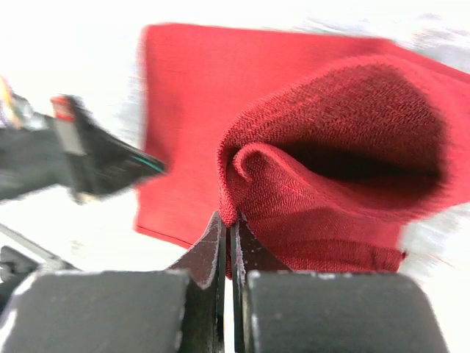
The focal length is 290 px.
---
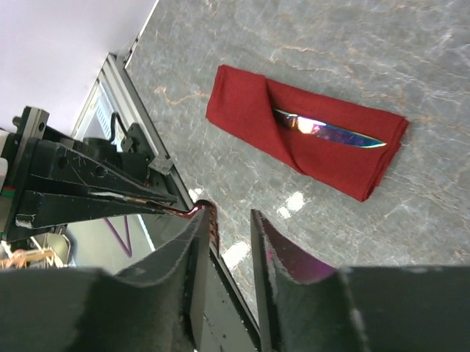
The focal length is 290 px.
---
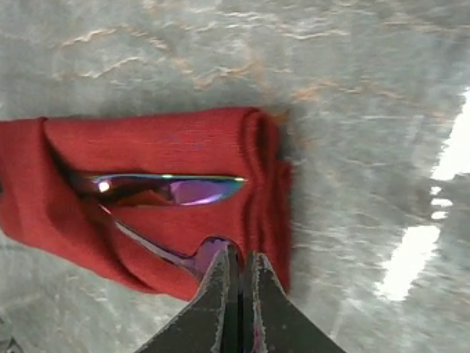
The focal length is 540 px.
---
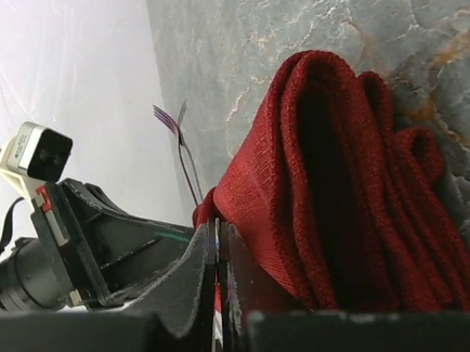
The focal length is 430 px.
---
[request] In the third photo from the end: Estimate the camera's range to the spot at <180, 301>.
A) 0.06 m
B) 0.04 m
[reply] A)
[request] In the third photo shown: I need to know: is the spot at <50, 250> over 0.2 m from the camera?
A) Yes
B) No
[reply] A)
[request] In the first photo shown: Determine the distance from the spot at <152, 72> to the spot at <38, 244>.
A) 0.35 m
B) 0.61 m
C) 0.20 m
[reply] A)
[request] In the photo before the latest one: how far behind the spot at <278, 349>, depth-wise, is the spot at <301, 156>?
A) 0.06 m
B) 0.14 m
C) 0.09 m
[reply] B)
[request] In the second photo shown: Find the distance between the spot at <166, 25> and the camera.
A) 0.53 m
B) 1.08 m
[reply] A)
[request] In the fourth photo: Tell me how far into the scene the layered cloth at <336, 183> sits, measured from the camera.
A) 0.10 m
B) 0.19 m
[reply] A)
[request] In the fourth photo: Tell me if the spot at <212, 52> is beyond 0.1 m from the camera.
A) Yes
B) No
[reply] A)
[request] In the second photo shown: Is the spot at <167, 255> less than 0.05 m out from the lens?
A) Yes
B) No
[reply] B)
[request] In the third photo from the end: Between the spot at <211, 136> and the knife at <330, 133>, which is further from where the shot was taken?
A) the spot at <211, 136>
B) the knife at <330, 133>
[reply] A)
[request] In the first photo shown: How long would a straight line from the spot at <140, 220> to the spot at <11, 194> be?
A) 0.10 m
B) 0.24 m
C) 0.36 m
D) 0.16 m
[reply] D)
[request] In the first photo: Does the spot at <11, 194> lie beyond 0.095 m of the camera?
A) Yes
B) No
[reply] A)
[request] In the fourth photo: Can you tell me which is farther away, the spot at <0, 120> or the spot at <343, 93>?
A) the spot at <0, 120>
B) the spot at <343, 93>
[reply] A)
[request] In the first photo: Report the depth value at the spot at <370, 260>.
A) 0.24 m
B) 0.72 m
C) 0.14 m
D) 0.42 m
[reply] A)
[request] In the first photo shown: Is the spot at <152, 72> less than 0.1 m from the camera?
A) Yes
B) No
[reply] B)
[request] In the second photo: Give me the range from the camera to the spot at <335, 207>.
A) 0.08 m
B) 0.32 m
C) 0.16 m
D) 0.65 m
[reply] B)
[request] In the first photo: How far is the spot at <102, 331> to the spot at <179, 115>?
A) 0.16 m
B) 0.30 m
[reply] B)
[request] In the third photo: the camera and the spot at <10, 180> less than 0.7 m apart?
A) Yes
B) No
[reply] A)
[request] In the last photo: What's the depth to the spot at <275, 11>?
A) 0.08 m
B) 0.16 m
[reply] B)
